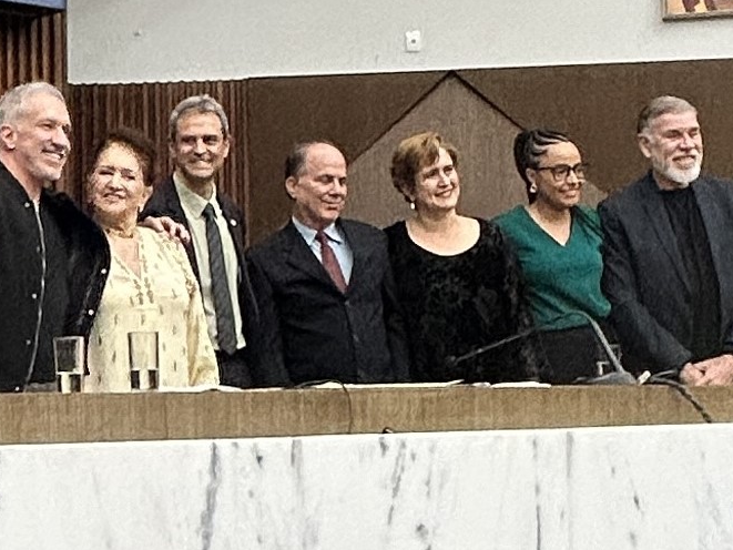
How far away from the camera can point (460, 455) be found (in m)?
2.97

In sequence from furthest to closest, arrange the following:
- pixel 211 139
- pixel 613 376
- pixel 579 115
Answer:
pixel 579 115 > pixel 211 139 > pixel 613 376

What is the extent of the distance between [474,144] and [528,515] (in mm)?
7257

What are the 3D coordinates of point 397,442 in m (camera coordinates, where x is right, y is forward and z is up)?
(0.03, 2.89, -0.19)

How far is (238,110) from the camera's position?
34.0ft

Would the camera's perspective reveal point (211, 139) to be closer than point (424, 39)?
Yes

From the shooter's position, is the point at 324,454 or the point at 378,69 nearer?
the point at 324,454

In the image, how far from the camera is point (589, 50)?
1026 cm

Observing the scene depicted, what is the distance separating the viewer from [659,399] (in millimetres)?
3408

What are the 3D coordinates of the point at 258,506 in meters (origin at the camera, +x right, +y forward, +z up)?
(-0.12, 2.71, -0.25)

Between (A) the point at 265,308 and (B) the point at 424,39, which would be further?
(B) the point at 424,39

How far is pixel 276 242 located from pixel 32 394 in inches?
96.7

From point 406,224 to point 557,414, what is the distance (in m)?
1.92

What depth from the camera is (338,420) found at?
289 cm

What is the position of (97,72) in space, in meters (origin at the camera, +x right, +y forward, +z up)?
(-1.16, 10.69, 0.87)

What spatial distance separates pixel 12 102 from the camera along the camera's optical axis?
14.4 feet

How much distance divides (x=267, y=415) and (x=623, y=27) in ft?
25.0

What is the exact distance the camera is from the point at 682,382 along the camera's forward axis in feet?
12.1

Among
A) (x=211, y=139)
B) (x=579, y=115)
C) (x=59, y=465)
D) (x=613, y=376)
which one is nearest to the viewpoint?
(x=59, y=465)

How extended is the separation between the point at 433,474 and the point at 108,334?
5.21 feet

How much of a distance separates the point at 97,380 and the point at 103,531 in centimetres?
172

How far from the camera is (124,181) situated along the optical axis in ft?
14.5

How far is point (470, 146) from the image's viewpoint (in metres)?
10.3
